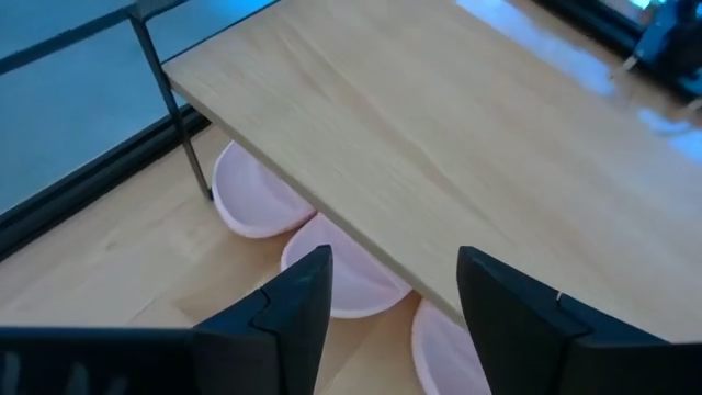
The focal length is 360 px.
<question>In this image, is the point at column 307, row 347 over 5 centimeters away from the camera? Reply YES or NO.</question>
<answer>YES</answer>
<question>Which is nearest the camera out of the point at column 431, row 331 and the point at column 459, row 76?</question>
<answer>point at column 459, row 76</answer>
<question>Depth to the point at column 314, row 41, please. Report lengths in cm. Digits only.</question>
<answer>19.2</answer>
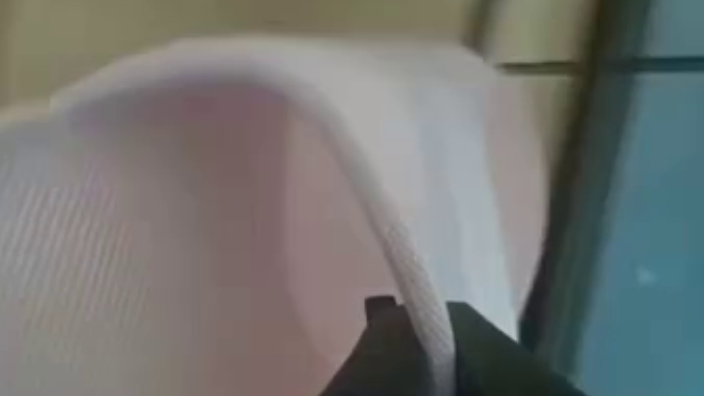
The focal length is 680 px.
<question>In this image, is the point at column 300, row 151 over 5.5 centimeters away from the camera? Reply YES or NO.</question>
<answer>YES</answer>
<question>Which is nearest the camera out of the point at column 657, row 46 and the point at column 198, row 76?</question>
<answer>point at column 198, row 76</answer>
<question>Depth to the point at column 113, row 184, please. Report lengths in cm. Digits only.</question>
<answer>13.3</answer>
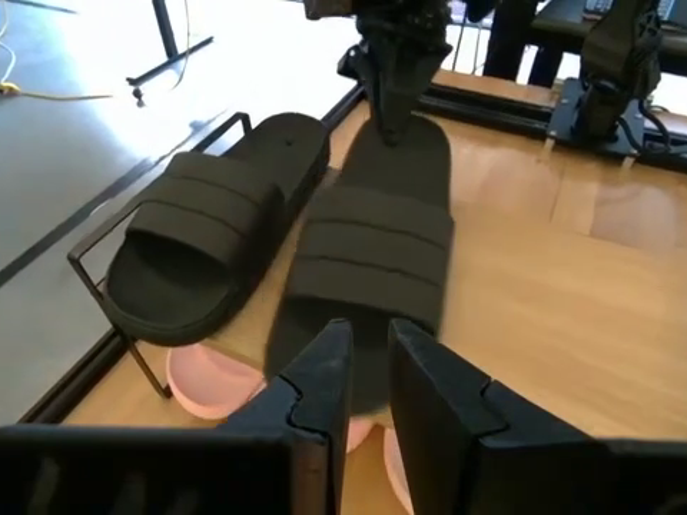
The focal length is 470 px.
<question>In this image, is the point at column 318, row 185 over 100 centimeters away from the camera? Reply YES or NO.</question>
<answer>NO</answer>
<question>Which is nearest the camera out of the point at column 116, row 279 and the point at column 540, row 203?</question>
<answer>point at column 116, row 279</answer>
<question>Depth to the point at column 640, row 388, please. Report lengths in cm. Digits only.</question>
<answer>27.4</answer>
